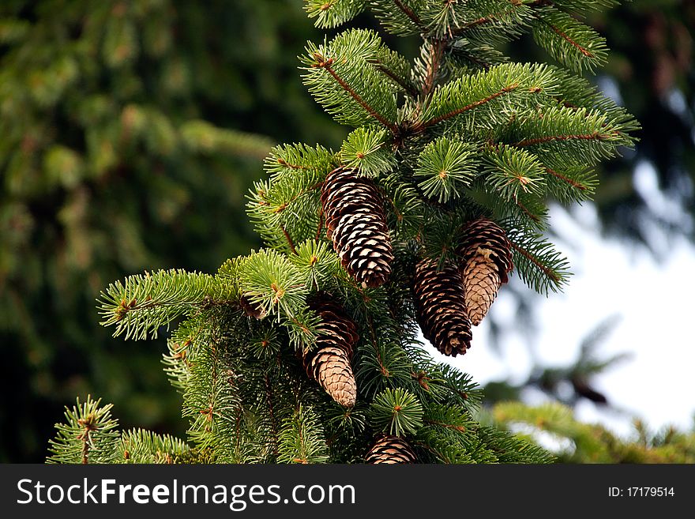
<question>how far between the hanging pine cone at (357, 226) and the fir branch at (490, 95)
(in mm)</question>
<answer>approx 149 mm</answer>
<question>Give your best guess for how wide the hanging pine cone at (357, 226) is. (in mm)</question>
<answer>Roughly 47 mm.</answer>
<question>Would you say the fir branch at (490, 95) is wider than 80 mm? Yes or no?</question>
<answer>no</answer>
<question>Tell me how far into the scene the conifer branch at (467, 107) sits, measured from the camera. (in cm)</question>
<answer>Around 88.1 cm.</answer>
